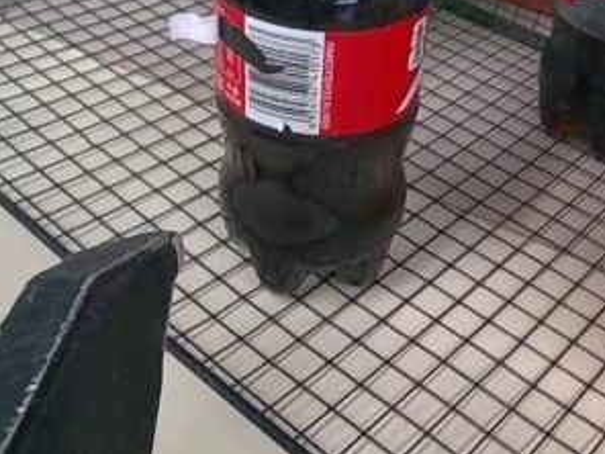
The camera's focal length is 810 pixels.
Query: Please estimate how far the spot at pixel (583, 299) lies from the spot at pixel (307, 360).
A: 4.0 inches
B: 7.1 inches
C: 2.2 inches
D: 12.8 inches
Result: A
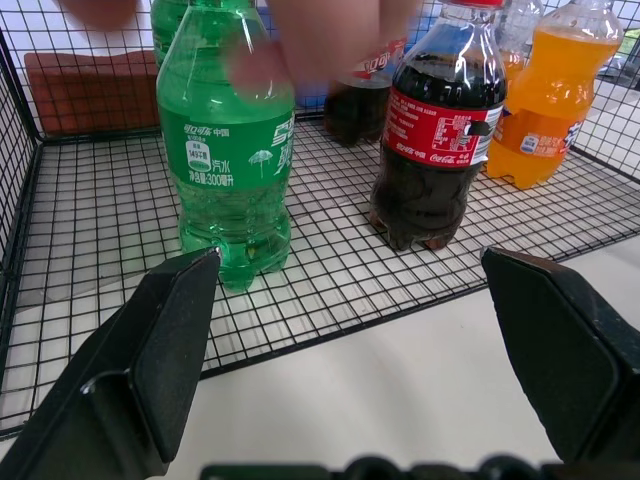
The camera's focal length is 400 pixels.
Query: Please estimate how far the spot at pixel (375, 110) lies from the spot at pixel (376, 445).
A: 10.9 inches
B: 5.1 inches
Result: A
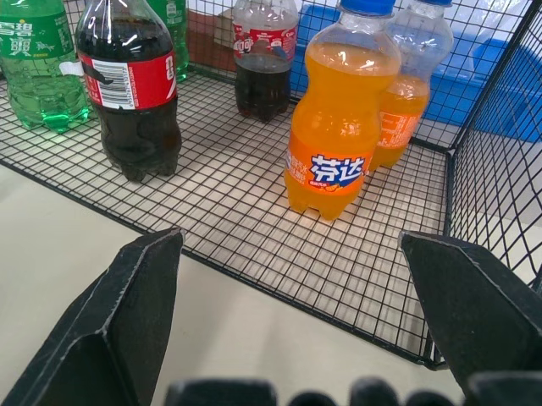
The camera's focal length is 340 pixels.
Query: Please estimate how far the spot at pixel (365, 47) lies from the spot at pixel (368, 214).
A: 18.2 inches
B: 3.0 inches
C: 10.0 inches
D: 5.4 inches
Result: D
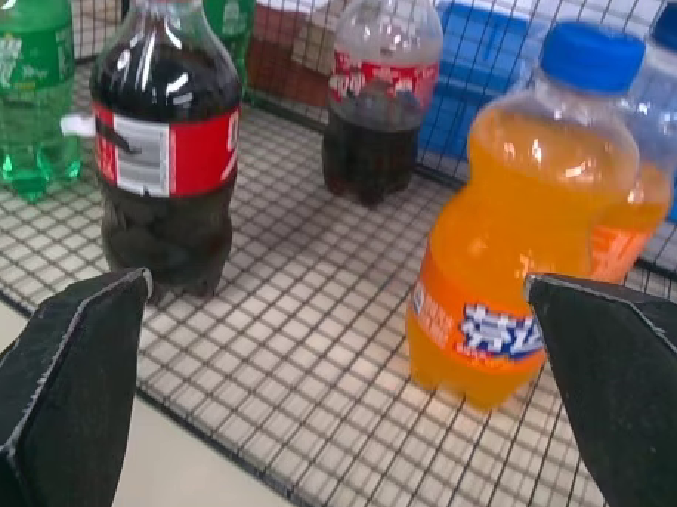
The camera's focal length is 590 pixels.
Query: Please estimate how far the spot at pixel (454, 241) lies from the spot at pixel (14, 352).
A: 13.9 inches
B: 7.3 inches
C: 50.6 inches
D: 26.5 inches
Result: B
